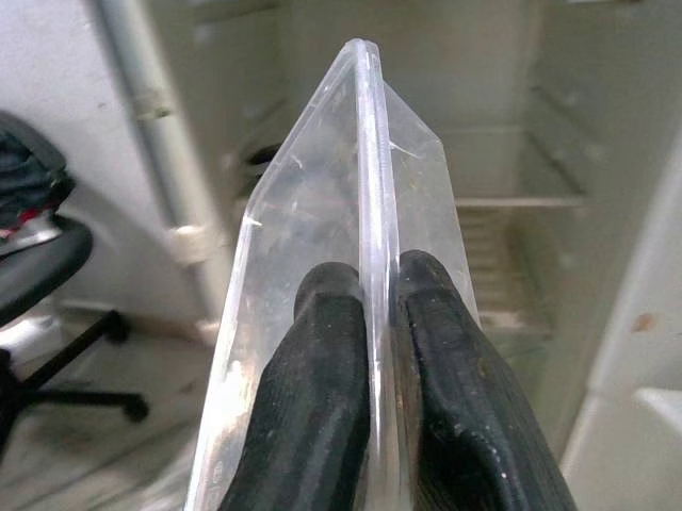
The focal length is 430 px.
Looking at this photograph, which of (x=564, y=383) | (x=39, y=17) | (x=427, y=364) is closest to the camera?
(x=427, y=364)

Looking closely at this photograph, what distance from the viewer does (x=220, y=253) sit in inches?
18.54

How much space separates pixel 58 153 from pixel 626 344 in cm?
97.6

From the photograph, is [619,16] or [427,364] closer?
[427,364]

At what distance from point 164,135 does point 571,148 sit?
0.420 m

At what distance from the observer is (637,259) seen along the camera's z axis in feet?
1.164

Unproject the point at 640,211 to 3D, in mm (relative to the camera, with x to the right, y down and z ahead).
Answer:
(249, -33, 355)

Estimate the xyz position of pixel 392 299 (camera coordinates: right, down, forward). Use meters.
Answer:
(0.010, 0.009, 0.083)

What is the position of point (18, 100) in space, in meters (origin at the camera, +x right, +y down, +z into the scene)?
(-0.684, -0.322, 0.916)

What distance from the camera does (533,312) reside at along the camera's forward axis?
0.516 meters

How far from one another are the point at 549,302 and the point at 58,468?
101.0 cm

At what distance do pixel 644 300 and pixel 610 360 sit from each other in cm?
6.9

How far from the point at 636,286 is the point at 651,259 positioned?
29 mm

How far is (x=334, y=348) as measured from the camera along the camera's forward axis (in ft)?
0.205

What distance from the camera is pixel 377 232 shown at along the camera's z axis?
0.302 feet

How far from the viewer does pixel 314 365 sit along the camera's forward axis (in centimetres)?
6.0

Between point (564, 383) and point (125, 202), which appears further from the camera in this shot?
point (125, 202)

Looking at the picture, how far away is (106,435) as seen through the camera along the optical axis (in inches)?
37.80

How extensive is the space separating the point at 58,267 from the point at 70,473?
0.438 m

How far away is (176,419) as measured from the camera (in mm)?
977

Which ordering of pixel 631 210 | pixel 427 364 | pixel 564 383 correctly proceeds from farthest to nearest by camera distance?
pixel 564 383 → pixel 631 210 → pixel 427 364

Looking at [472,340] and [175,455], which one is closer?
[472,340]

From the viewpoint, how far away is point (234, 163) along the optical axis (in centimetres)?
49.6
